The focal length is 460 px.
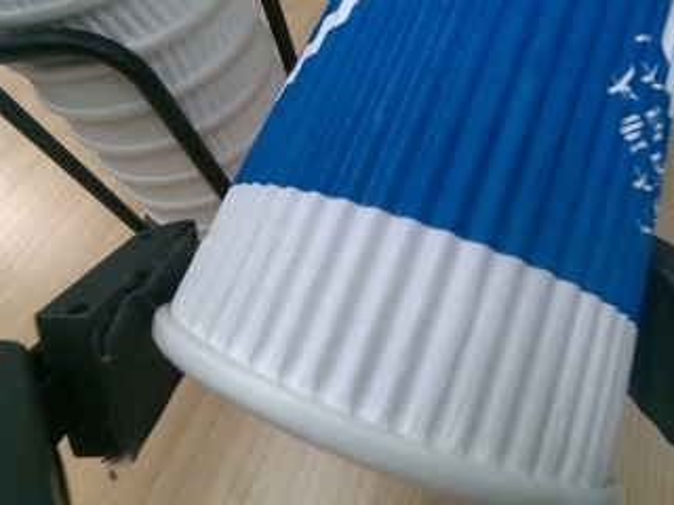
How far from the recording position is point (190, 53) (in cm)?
13.1

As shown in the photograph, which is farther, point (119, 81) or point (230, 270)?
point (119, 81)

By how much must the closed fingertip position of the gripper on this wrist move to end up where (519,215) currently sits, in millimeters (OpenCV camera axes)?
(7, -7, -54)

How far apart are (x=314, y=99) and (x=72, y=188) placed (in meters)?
0.27

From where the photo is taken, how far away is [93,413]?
0.234 feet

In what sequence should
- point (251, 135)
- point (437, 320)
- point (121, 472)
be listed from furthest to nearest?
point (121, 472) > point (251, 135) > point (437, 320)

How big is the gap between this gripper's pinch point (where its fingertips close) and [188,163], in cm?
8.5

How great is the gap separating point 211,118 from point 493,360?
0.12 m

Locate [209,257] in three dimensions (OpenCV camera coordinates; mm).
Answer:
(-19, 1, 69)

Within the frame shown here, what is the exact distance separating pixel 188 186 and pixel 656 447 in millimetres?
183

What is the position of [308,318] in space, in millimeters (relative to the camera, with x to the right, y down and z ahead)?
(-3, 8, 57)

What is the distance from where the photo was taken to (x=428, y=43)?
0.201 feet

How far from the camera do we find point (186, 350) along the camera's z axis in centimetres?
6.2

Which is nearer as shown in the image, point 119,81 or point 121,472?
point 119,81

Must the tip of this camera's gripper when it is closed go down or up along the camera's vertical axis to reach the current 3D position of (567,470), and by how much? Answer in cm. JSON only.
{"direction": "down", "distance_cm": 2.5}

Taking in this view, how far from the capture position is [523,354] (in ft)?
0.18

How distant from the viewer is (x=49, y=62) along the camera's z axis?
0.12 m

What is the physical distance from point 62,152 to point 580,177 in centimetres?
17.7

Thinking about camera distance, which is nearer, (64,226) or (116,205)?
(116,205)

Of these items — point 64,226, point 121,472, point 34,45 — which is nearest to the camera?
point 34,45

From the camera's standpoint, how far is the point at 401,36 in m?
0.06

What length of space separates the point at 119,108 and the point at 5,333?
16.9 cm

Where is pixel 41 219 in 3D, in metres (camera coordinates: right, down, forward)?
(-0.174, -0.019, 0.279)

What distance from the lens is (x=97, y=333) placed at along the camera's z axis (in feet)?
0.22

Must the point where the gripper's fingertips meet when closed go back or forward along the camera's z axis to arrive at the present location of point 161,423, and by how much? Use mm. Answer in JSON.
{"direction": "forward", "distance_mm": 81}

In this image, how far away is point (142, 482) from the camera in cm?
18.1

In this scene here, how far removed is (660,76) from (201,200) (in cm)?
14.5
